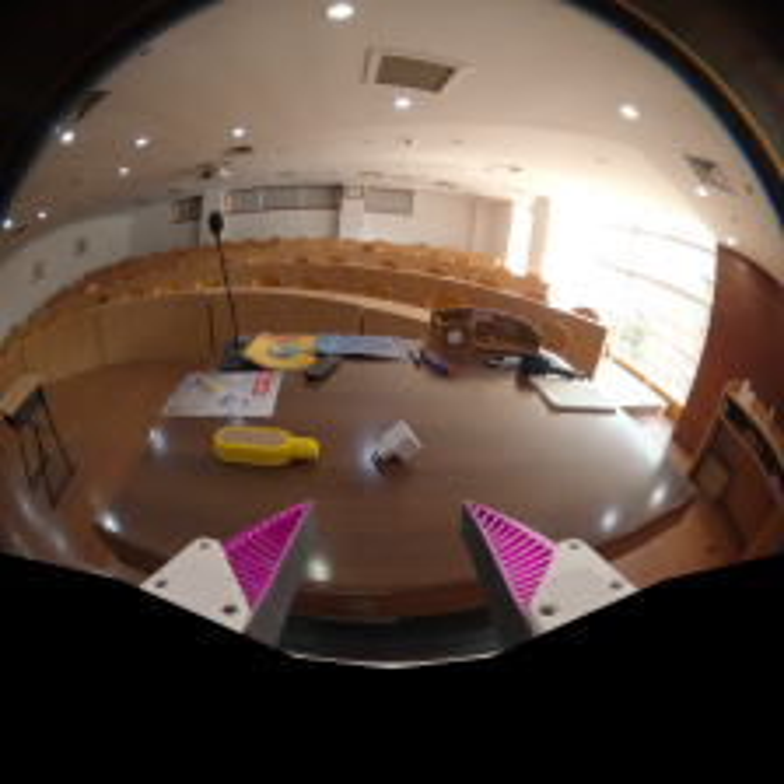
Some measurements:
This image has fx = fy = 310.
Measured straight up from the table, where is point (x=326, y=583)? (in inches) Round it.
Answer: 0
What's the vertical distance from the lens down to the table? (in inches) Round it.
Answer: 13
